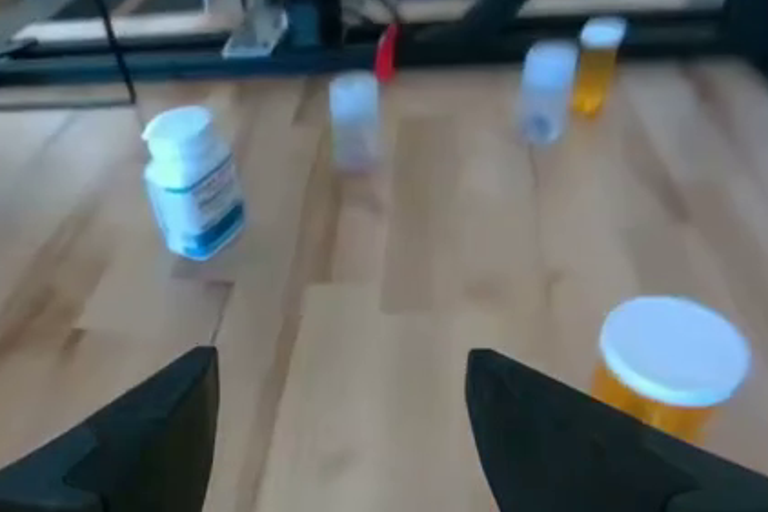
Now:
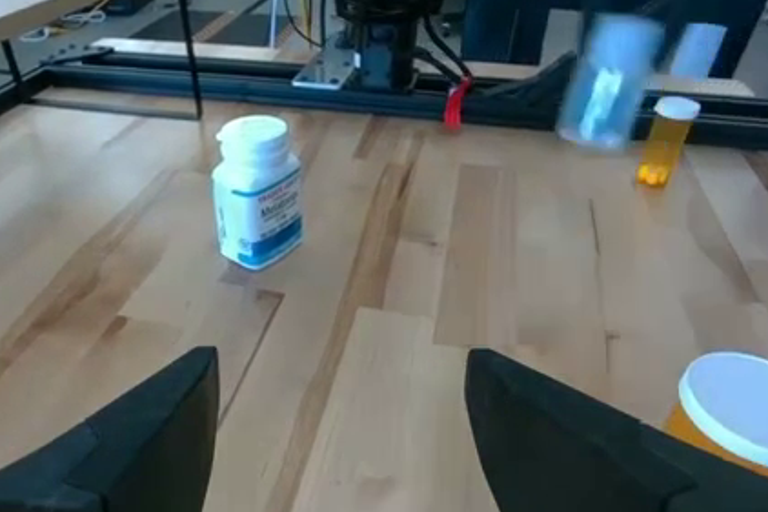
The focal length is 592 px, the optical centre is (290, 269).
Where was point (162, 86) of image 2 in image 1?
[93, 73]
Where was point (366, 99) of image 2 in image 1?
[298, 62]
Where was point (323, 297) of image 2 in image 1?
[273, 280]
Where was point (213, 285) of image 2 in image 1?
[165, 282]
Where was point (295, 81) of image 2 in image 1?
[225, 50]
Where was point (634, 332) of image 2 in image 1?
[573, 272]
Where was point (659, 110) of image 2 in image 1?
[586, 38]
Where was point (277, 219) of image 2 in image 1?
[216, 209]
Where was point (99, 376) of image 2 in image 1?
[63, 393]
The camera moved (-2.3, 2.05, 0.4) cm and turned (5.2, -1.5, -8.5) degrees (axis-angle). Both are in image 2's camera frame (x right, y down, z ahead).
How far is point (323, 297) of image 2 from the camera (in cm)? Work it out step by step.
In image 1: (273, 280)
Lens distortion: small
With the camera's turn undone = (273, 280) rotated by (-5.2, 1.5, 8.5) degrees = (283, 332)
Disparity in x = 283 - 323 = -40 px
Pixels from centre = 283 - 290 = -7 px
Depth = (focal length * move right - pixels from centre * move ahead) / disparity = (592 * (-2.3) - (-7) * 0.4) / (-40) = (-1361.6 - (-2.8)) / (-40) = -1358.8 / (-40) = 34.0 cm
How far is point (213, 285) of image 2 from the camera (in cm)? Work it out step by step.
In image 1: (165, 282)
Lens distortion: small
With the camera's turn undone = (165, 282) rotated by (-5.2, 1.5, 8.5) degrees = (176, 318)
Disparity in x = 176 - 213 = -37 px
Pixels from centre = 176 - 290 = -114 px
Depth = (focal length * move right - pixels from centre * move ahead) / disparity = (592 * (-2.3) - (-114) * 0.4) / (-37) = (-1361.6 - (-45.6)) / (-37) = -1316 / (-37) = 35.6 cm
